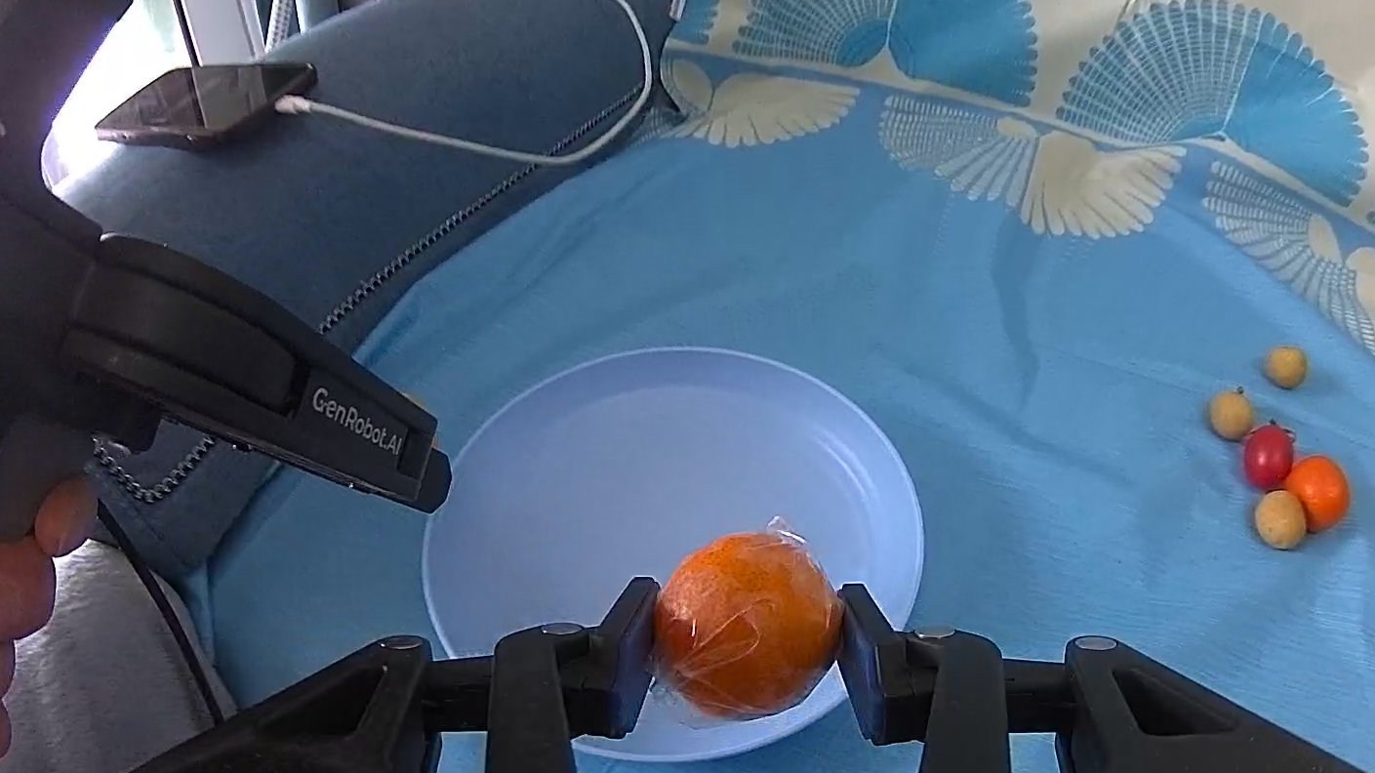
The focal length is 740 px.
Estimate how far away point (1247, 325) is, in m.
0.39
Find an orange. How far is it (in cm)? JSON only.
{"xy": [748, 616], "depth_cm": 11.8}
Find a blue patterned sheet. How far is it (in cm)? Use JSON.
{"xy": [1036, 294], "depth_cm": 40.8}
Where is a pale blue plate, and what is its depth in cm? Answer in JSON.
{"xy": [640, 457], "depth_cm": 32.2}
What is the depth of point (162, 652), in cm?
22.4
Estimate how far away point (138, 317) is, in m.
0.07
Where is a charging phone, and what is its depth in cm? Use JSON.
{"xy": [190, 109], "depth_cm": 27.8}
